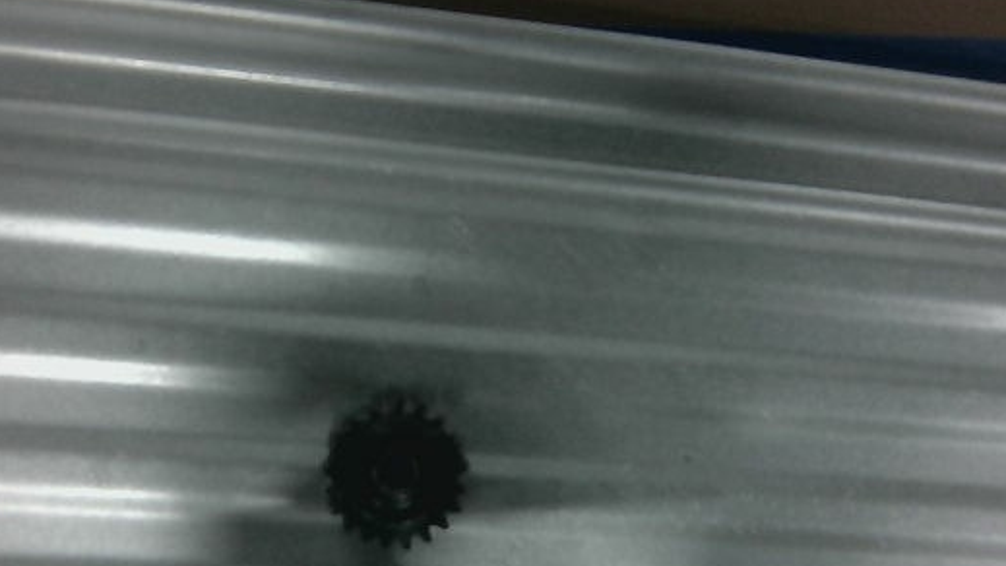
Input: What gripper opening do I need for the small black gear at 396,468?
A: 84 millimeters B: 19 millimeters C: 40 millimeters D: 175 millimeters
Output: B
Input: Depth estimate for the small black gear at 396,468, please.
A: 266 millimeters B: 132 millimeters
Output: B
